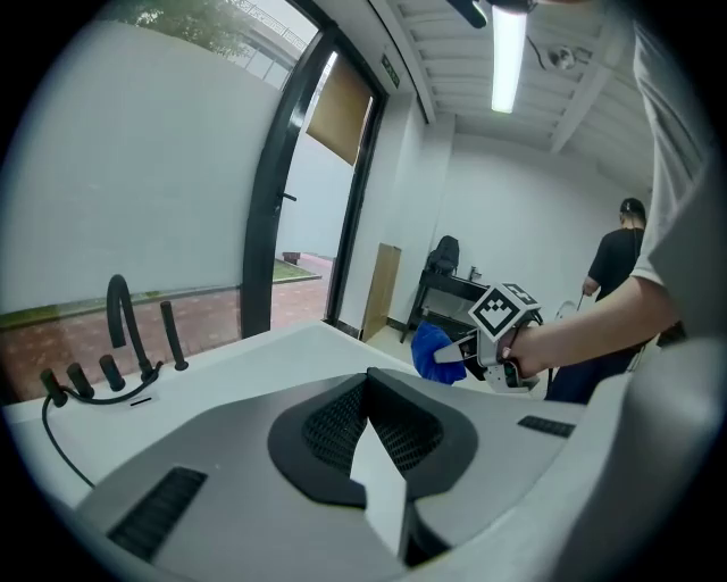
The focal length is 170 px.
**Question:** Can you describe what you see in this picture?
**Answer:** I see a bathtub-like white basin with a black faucet beside a glass door, an arm holding a gripper device with a marker cube and something blue, and a person in a black shirt in the background of a white room.

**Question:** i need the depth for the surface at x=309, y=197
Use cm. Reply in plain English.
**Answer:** It's about 106.9 centimetres away.

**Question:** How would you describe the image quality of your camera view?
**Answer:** The view is bright enough to see clearly, but it has strong fisheye distortion and dark corners.

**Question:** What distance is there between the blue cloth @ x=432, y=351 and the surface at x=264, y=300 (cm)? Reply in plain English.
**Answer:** Best guess: 105.2 centimetres.

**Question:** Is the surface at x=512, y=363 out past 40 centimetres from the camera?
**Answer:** no

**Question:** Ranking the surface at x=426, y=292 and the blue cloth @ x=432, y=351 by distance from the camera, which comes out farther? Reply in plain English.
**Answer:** The surface at x=426, y=292 is deeper.

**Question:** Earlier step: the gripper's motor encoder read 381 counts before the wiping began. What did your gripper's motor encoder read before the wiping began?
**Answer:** It read 381 counts.

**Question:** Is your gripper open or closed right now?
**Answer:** My gripper is open, with a gap visible between its two fingers.

